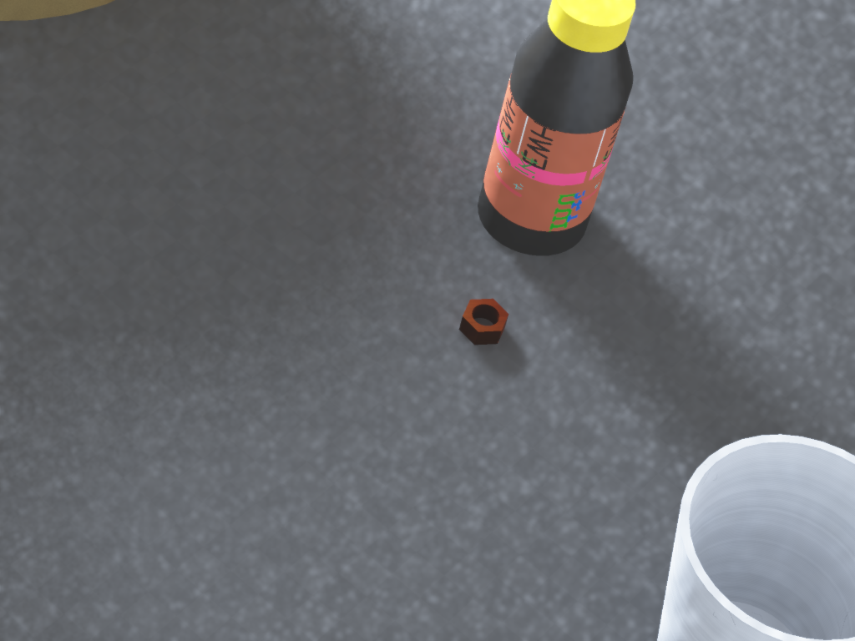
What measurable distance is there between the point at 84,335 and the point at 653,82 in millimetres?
286

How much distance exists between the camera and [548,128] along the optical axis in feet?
2.663

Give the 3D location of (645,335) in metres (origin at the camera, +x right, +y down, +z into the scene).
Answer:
(0.086, 0.006, 0.848)

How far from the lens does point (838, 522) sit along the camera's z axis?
0.731m

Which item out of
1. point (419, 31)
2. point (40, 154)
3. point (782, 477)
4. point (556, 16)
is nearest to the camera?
point (782, 477)

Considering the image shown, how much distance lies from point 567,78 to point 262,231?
0.140m

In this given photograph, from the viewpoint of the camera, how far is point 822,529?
0.737 metres

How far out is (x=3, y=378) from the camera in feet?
2.580

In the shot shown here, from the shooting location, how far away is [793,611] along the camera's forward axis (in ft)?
2.497

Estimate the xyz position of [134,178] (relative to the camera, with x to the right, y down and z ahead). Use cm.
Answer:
(-11.7, -5.7, 85.8)

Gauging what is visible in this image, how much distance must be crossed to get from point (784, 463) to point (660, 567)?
0.078 meters

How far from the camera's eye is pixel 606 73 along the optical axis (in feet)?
2.620

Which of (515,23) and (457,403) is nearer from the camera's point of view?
(457,403)

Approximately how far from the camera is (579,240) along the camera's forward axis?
2.867 ft

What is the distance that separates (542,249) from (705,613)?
22.0cm

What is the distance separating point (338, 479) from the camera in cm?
78.1

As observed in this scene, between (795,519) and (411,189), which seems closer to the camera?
(795,519)
